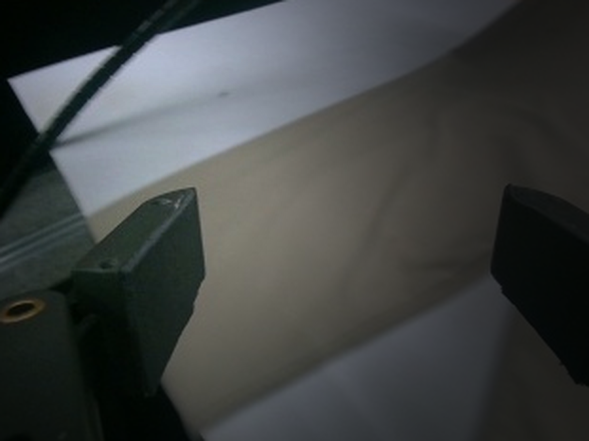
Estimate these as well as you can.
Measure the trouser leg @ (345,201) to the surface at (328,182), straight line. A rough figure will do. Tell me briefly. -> roughly 2 centimeters
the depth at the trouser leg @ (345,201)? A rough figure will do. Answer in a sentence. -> Its depth is about 24 centimeters.
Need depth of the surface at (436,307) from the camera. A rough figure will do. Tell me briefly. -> Depth: 19 centimeters.
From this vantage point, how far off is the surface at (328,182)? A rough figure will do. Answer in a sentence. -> It's roughly 26 centimeters from the lens.
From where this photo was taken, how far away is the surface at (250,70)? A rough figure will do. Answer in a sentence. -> The depth is 37 centimeters.
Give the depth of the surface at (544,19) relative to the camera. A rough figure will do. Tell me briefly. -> 41 centimeters, roughly.
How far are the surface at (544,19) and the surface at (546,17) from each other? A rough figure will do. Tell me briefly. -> Close to 1 centimeter.
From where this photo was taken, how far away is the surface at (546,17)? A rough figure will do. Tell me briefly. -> Depth: 41 centimeters.
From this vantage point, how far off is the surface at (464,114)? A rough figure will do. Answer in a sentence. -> It's 30 centimeters away.
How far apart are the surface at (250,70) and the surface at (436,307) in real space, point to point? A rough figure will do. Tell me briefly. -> ~27 centimeters
